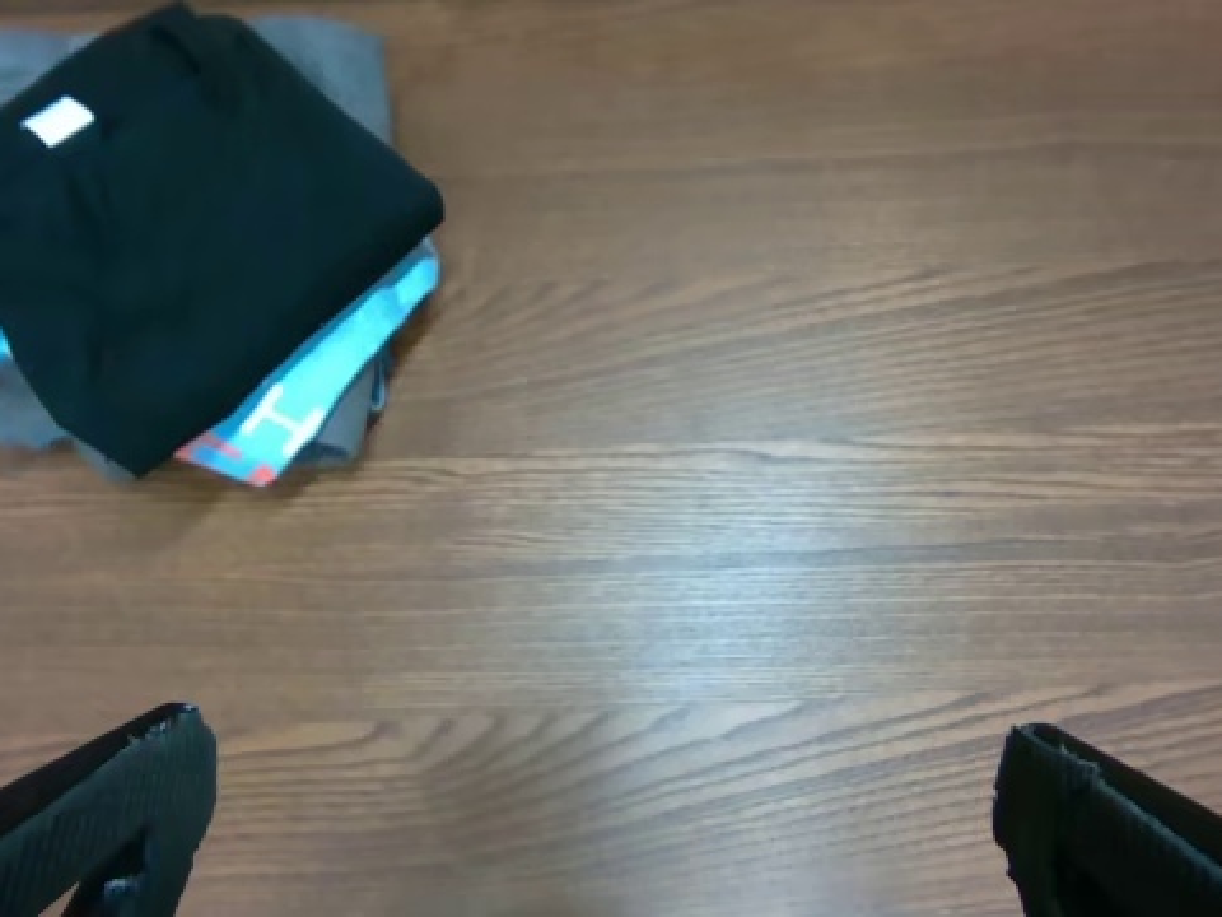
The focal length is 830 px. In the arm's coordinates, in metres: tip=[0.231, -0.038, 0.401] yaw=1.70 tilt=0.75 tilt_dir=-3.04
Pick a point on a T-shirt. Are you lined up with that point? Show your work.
T-shirt: at (151, 217)
Going straight down, the gripper lands at: (590, 718)
Error right in the picture ~ -0.229 m
Error up in the picture ~ 0.243 m
Picture right, in the arm's axes = (cos(yaw), sin(yaw)) = (cos(1.70), sin(1.70)) = (-0.129, 0.992)
Picture up, in the arm's axes = (-sin(yaw), cos(yaw)) = (-0.992, -0.129)
Move = error right * picture right + error up * picture up = -0.229 * (-0.129, 0.992) + 0.243 * (-0.992, -0.129) = (-0.212, -0.259) m
New position = tip + move = (0.231, -0.038) + (-0.212, -0.259) = (0.019, -0.297) m
Distance to move = sqrt((-0.212)**2 + (-0.259)**2) = 0.335 m
Lined up (within 0.02 m)? 0.335 >= 0.02, so no
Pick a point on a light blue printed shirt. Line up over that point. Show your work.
Light blue printed shirt: at (316, 383)
Going straight down, the gripper lands at: (590, 718)
Error right in the picture ~ -0.154 m
Error up in the picture ~ 0.177 m
Picture right, in the arm's axes = (cos(yaw), sin(yaw)) = (cos(1.70), sin(1.70)) = (-0.129, 0.992)
Picture up, in the arm's axes = (-sin(yaw), cos(yaw)) = (-0.992, -0.129)
Move = error right * picture right + error up * picture up = -0.154 * (-0.129, 0.992) + 0.177 * (-0.992, -0.129) = (-0.156, -0.176) m
New position = tip + move = (0.231, -0.038) + (-0.156, -0.176) = (0.075, -0.214) m
Distance to move = sqrt((-0.156)**2 + (-0.176)**2) = 0.235 m
Lined up to begin with (within 0.02 m)? 0.235 >= 0.02, so no
